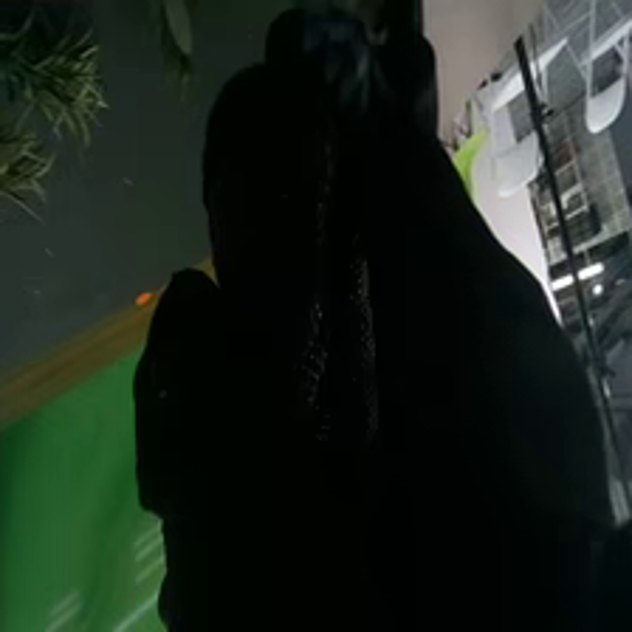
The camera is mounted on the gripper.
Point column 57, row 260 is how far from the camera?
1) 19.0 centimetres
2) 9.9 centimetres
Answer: 1) 19.0 centimetres
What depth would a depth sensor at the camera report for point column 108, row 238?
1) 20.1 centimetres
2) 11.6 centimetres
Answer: 1) 20.1 centimetres
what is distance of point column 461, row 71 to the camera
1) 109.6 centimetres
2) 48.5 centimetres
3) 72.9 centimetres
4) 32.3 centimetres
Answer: 4) 32.3 centimetres
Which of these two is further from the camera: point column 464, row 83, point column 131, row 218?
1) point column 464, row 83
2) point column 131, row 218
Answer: 1) point column 464, row 83
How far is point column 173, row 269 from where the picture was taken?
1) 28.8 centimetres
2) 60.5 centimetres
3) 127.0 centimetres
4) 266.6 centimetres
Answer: 1) 28.8 centimetres
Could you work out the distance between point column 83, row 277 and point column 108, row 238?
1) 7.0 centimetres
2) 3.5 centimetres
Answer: 2) 3.5 centimetres
